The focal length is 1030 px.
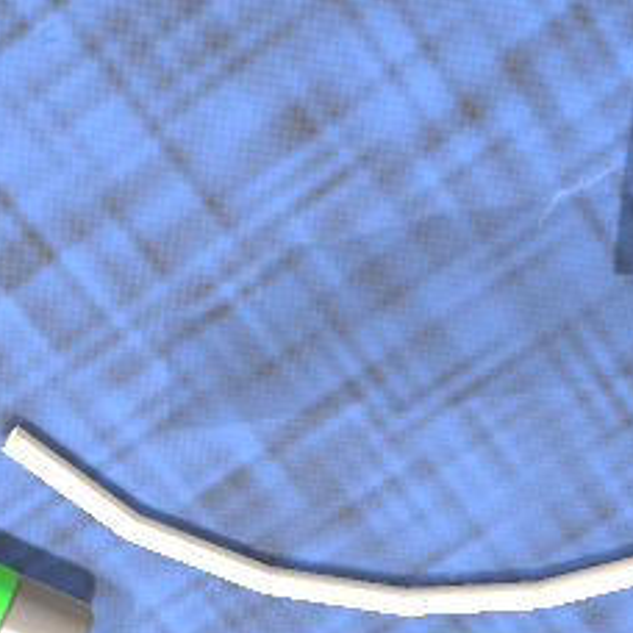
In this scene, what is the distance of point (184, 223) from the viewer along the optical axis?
0.531 ft

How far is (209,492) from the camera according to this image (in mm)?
178

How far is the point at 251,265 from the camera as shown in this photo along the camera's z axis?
0.542 ft

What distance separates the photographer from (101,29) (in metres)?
0.150

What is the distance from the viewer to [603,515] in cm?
18.7

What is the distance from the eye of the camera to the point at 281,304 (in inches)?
6.62

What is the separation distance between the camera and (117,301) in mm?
165
